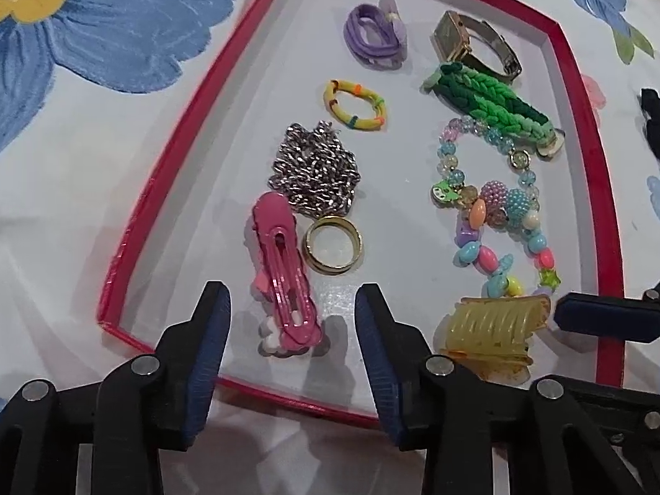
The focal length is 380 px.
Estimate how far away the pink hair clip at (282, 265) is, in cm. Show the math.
Physical size ~ 6.1 cm
Opposite edges: (274, 192), (293, 355)
Apparent size = sqrt((293 - 274)**2 + (355 - 192)**2) = 164 px
Depth = focal length * physical size / apparent size = 380 * 6.1 / 164 = 14.1 cm
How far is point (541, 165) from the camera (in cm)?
19.2
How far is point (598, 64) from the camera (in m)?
0.262
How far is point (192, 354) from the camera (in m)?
0.083
